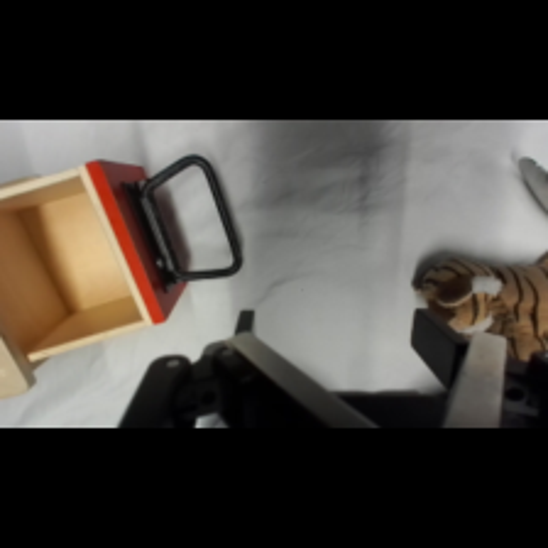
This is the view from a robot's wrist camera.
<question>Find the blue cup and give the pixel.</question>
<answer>no blue cup visible</answer>
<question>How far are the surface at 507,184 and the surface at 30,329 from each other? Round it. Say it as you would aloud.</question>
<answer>forty-three centimetres</answer>
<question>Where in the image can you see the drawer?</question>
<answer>77,265</answer>
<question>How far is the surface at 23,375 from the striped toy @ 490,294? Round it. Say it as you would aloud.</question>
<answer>thirty-six centimetres</answer>
